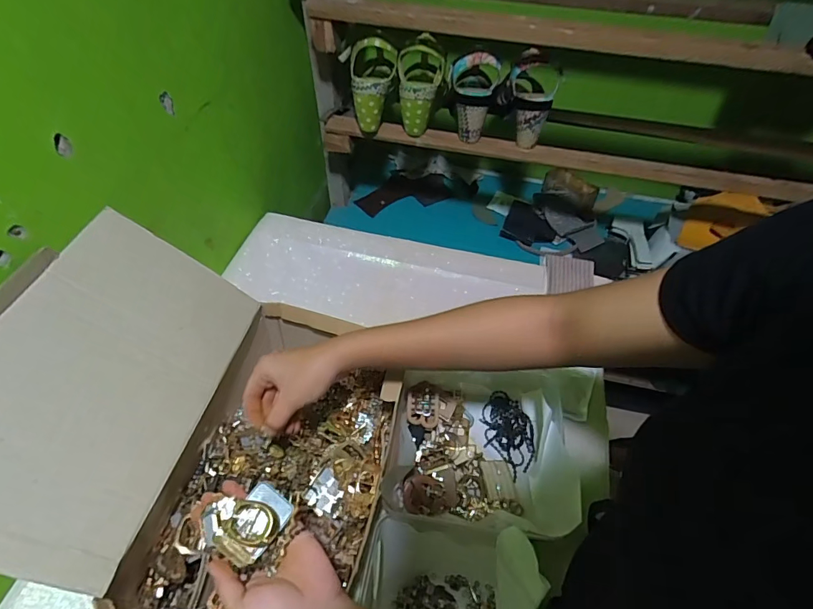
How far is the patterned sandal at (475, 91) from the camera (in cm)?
74.3
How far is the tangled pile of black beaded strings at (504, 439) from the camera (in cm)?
56.1
